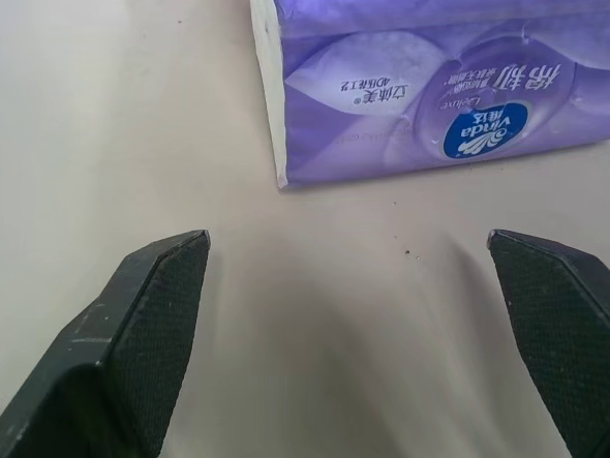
range to the tissue pack @ (438, 83): 10.3 centimetres.
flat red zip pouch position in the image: No flat red zip pouch visible.
the point at (418, 208) camera range: 12.6 centimetres.
the point at (132, 323) depth value: 6.2 centimetres.
